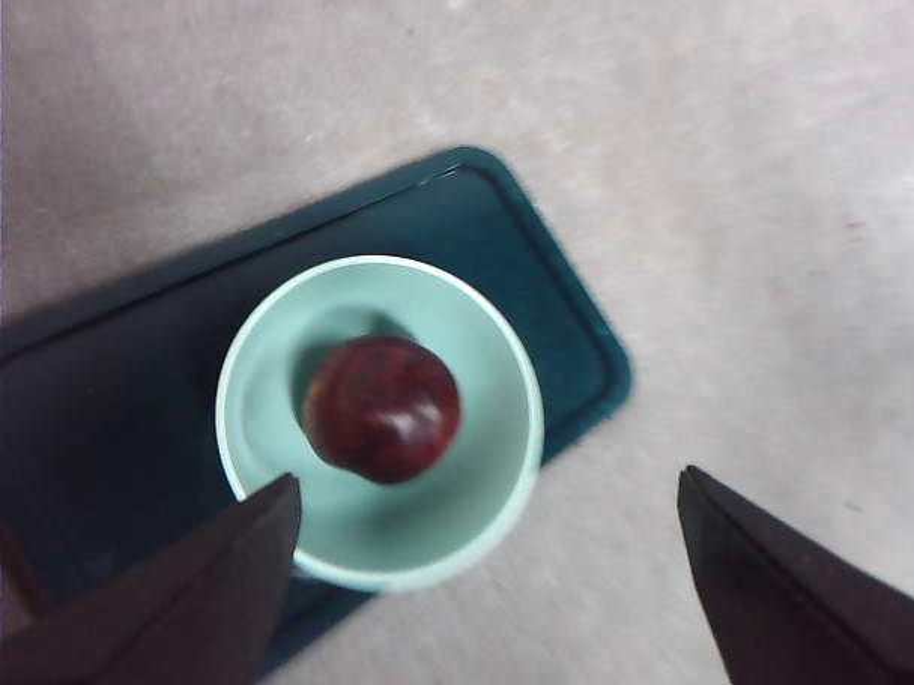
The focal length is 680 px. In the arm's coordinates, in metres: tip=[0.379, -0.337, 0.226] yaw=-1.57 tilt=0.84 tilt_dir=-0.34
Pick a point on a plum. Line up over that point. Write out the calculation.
Plum: at (384, 409)
Going straight down, the gripper lands at: (357, 560)
Gap right in the picture ≈ 0.004 m
Gap up in the picture ≈ 0.053 m
Picture right, in the arm's axes = (cos(yaw), sin(yaw)) = (cos(-1.57), sin(-1.57)) = (0.001, -1.000)
Picture up, in the arm's axes = (-sin(yaw), cos(yaw)) = (1.000, 0.001)
Move = gap right · picture right + gap up · picture up = 0.004 · (0.001, -1.000) + 0.053 · (1.000, 0.001) = (0.053, -0.004) m
Target = tip + move = (0.379, -0.337) + (0.053, -0.004) = (0.432, -0.341) m
Distance to move = √(0.053² + (-0.004)²) = 0.053 m
Already lined up (within 0.02 m)? 0.053 ≥ 0.02, so no
